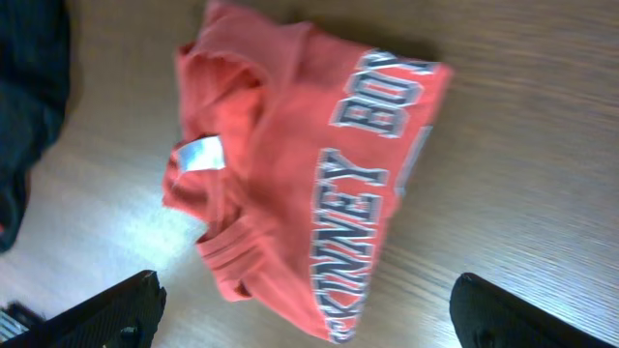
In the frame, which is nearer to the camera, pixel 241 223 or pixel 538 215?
pixel 538 215

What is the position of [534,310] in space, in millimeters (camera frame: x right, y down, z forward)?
(50, 30, 68)

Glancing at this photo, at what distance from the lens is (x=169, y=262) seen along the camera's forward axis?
37.5cm

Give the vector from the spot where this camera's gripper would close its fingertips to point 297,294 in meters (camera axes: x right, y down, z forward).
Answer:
(-0.008, 0.070, 0.175)

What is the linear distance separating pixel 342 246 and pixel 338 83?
0.12 metres

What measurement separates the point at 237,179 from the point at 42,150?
0.33 metres

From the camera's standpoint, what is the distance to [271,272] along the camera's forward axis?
0.907ft

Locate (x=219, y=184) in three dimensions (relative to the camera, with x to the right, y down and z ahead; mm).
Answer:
(-77, 10, 275)

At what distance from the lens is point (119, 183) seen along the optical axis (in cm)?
37.8

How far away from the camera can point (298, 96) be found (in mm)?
226

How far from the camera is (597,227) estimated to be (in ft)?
0.71

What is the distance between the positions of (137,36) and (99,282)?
13.26 inches

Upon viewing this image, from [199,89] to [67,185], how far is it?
0.30 meters

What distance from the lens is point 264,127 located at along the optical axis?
24.2cm

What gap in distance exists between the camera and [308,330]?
283mm

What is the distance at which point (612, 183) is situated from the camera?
0.21 m

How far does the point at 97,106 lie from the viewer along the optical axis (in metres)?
0.37

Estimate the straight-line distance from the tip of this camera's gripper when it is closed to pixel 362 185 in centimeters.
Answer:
13.7

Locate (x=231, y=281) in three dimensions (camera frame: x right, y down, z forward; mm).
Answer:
(-72, 104, 300)

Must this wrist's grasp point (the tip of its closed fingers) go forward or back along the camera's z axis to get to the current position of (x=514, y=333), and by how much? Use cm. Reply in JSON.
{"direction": "back", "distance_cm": 2.6}

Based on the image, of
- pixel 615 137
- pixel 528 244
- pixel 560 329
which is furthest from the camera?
pixel 528 244

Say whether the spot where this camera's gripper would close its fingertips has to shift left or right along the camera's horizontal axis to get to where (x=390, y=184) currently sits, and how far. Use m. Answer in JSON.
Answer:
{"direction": "right", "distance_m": 0.059}

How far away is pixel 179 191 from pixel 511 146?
0.942ft

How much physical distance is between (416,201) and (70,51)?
1.365 feet

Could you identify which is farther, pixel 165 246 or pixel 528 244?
pixel 165 246

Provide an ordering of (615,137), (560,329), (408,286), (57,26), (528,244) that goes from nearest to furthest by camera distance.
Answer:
(560,329)
(615,137)
(528,244)
(408,286)
(57,26)
